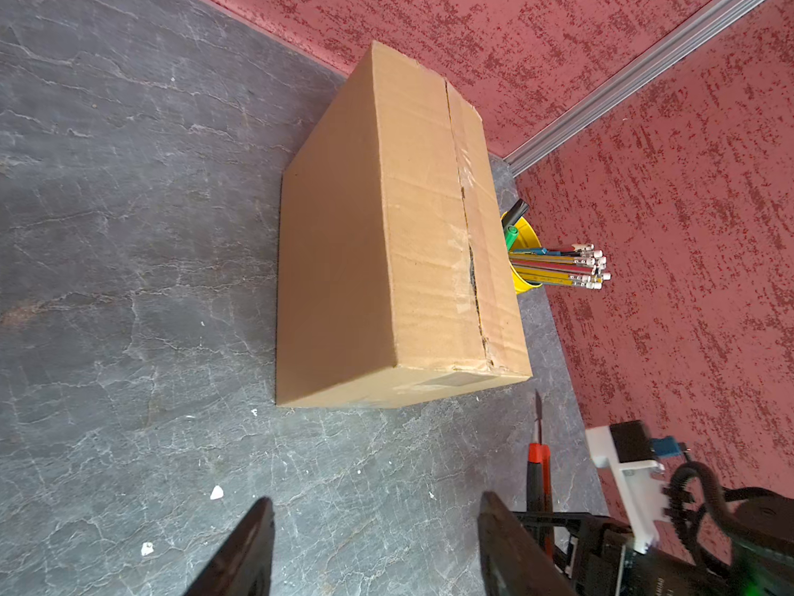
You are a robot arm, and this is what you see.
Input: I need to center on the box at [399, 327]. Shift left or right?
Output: right
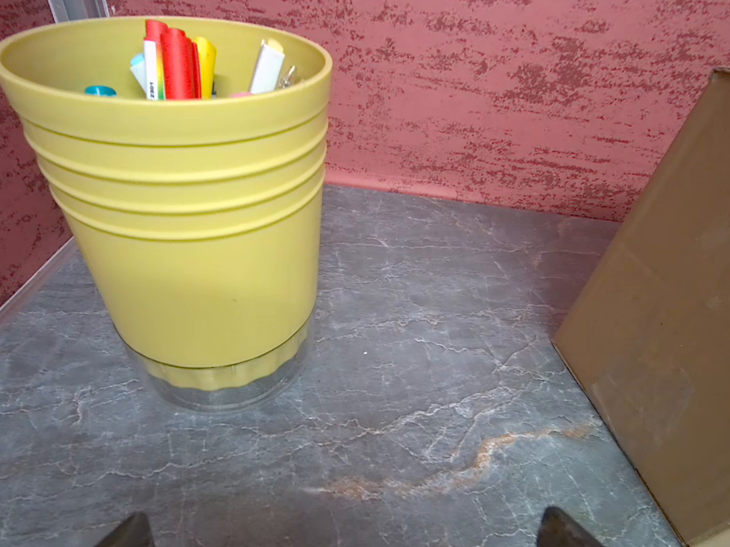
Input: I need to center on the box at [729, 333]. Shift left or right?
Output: right
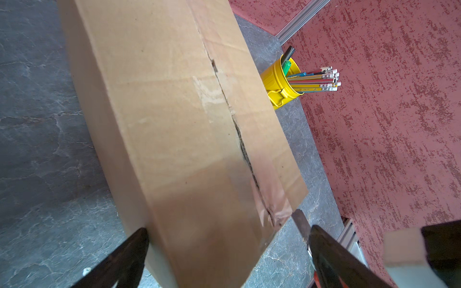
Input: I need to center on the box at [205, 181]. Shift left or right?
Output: left
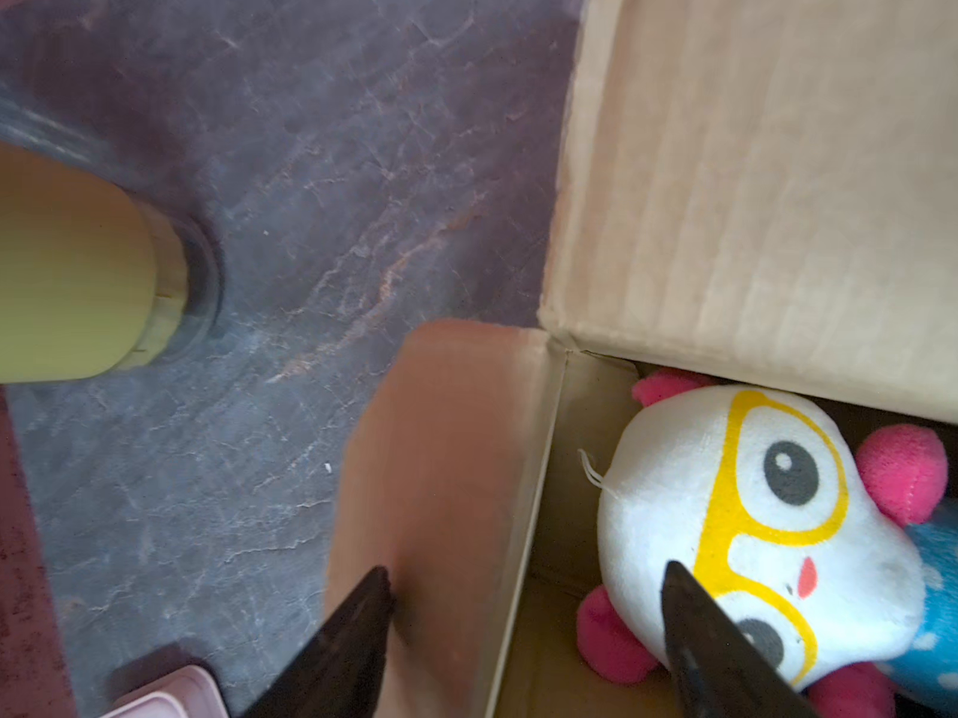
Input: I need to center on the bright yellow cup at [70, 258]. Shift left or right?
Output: left
